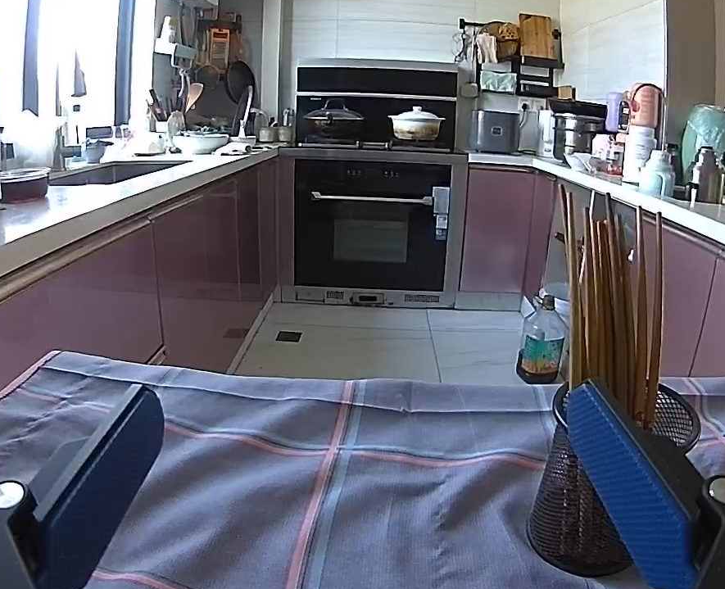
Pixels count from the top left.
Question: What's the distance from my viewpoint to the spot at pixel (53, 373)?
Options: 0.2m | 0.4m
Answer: 0.4m

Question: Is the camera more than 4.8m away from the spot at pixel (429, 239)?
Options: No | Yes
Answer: No

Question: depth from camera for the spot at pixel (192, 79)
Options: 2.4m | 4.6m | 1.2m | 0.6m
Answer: 2.4m

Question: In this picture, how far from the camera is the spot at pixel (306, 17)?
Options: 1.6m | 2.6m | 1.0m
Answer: 2.6m

